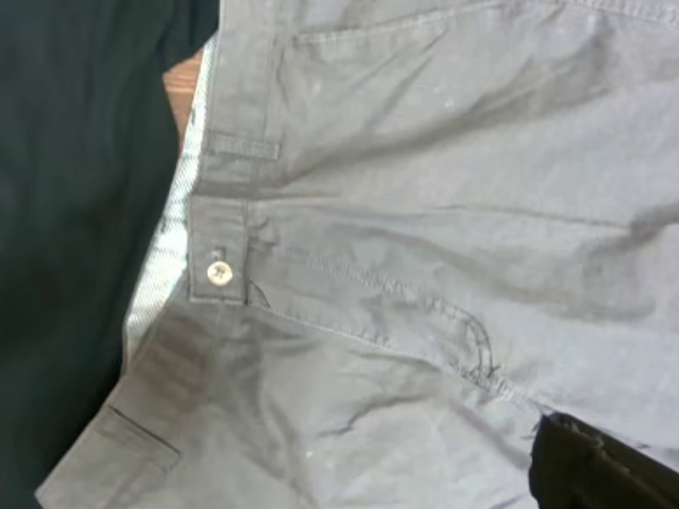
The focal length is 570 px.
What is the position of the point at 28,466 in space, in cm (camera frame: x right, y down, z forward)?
(-18.5, 12.7, 31.9)

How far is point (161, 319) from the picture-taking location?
36.1 centimetres

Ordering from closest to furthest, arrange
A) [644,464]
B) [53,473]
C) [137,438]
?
[644,464] < [53,473] < [137,438]

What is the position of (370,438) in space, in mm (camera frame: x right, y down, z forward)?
(19, 121, 383)

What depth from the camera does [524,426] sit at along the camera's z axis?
39.8 centimetres

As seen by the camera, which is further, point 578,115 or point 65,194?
point 578,115

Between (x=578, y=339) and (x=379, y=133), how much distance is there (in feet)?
0.626

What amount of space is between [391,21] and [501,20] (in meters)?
0.074

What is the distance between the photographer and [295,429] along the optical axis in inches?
14.80

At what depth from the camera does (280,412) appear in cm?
37.4

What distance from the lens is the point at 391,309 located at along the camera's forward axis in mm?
383

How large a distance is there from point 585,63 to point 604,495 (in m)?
0.376

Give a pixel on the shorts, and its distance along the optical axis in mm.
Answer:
(456, 232), 388 mm

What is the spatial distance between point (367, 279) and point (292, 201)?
71mm

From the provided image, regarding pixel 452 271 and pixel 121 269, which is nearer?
pixel 121 269

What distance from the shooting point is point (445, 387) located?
0.390 metres

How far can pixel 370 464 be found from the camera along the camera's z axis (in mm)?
384

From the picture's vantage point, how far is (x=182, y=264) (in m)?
0.361
